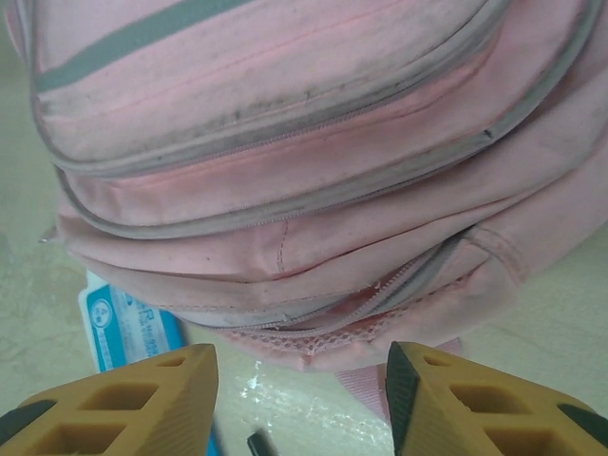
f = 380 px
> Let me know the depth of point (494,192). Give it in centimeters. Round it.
13 cm
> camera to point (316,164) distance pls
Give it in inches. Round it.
6 in
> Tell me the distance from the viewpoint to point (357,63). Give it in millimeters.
128 mm
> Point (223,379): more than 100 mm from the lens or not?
yes
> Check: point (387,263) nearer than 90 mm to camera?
no
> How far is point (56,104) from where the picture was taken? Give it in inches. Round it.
7 in
